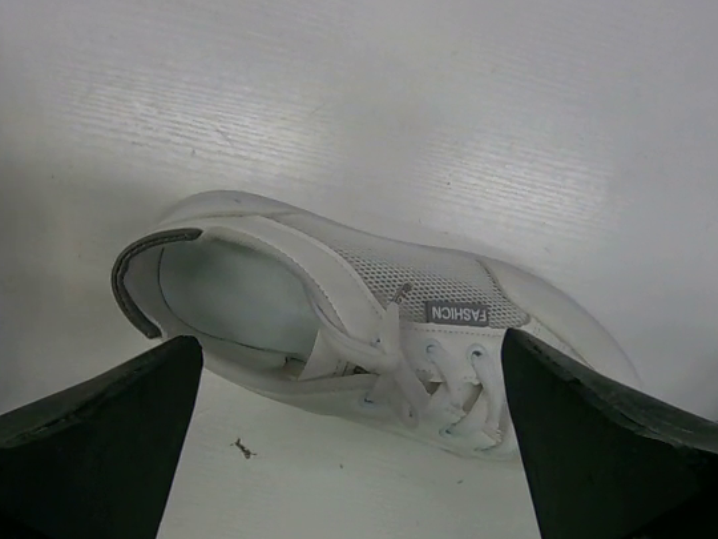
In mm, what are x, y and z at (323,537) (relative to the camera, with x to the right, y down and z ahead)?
(-19, 143, 278)

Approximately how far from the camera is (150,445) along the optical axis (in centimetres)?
11.5

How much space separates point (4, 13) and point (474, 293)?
0.251 m

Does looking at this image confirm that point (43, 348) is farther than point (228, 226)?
Yes

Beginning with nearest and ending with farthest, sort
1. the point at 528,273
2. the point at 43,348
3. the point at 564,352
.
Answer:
the point at 564,352 → the point at 528,273 → the point at 43,348

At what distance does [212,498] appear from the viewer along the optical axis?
0.275 m

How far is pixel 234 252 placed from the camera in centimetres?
23.8

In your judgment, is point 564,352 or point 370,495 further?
point 370,495

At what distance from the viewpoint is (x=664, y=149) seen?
0.833 feet

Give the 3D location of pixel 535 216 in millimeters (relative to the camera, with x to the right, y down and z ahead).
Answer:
(87, -26, 258)

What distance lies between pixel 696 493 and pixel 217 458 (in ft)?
0.825

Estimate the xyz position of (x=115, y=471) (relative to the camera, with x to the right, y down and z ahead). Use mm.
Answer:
(-46, 38, 99)

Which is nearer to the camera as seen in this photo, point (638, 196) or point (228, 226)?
point (228, 226)

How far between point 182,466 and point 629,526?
24.6cm

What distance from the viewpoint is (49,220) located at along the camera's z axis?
0.259 m

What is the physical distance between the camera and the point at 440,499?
0.275 m

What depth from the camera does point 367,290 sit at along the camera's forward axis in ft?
0.641

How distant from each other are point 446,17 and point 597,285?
0.492 feet

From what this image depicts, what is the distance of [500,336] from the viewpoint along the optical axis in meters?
0.210

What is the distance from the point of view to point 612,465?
0.082 m

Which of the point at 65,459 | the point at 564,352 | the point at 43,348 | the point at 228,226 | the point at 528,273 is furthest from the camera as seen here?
the point at 43,348

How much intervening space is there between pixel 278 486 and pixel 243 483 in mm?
18

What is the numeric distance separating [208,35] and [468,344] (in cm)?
18.5
